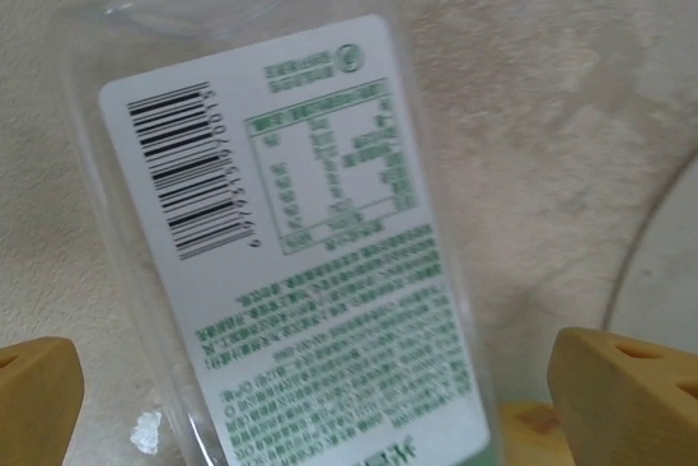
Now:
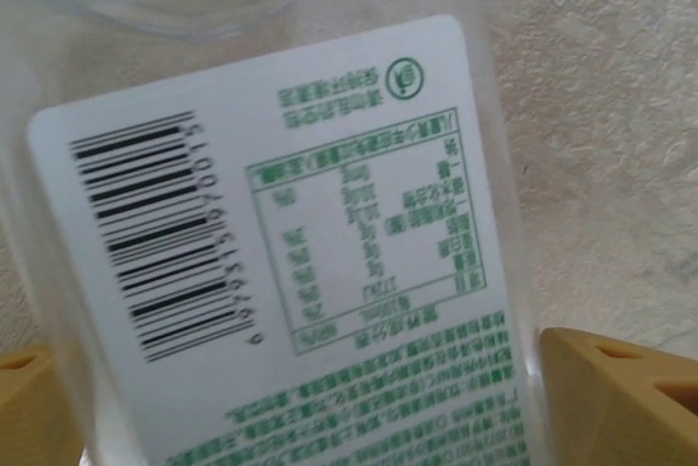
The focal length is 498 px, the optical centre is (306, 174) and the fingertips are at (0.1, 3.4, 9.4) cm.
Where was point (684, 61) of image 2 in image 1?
[550, 39]
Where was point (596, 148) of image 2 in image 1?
[489, 113]
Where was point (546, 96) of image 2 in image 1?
[442, 75]
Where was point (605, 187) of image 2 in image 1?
[500, 144]
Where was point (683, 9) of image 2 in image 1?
out of view
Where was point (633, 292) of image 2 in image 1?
[535, 228]
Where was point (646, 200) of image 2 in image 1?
[534, 152]
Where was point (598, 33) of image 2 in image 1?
[477, 23]
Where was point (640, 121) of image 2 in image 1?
[521, 89]
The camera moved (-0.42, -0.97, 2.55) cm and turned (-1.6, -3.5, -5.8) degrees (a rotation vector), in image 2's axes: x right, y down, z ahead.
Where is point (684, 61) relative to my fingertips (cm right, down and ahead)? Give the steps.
In image 1: (550, 39)
Lens distortion: small
With the camera's turn undone = (550, 39) rotated by (1.6, 3.5, 5.8) degrees = (605, 47)
Parallax in x = 605 - 684 = -79 px
Pixels from centre = 605 - 306 = 299 px
Depth = (focal length × move right - pixels from centre × move ahead) / parallax = (498 × (-0.42) - 299 × 2.55) / (-79) = (-209.16 - 762.45) / (-79) = -971.61 / (-79) = 12.3 cm
Right of the camera ≈ 9.5 cm
Down from the camera ≈ -2.8 cm
Offset = (right, down, depth) - fingertips = (9.5, -2.8, 12.3) - (0.1, 3.4, 9.4) = (9.4, -6.2, 2.9) cm
Between the fingers? no
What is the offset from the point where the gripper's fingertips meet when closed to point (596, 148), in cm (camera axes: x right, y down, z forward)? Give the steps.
In image 1: (489, 113)
Lens distortion: small
With the camera's turn undone = (489, 113) rotated by (1.6, 3.5, 5.8) degrees = (531, 118)
Parallax in x = 531 - 596 = -65 px
Pixels from centre = 531 - 306 = 225 px
Depth = (focal length × move right - pixels from centre × move ahead) / parallax = (498 × (-0.42) - 225 × 2.55) / (-65) = (-209.16 - 573.75) / (-65) = -782.91 / (-65) = 12.0 cm
Right of the camera = (x - centre x) × depth / focal length = (596 - 306) × 12.0 / 498 = 7.0 cm
Down from the camera = (y - centre y) × depth / focal length = (148 - 174) × 12.0 / 498 = -0.6 cm
Offset = (right, down, depth) - fingertips = (7.0, -0.6, 12.0) - (0.1, 3.4, 9.4) = (6.9, -4.0, 2.6) cm
Between the fingers? no
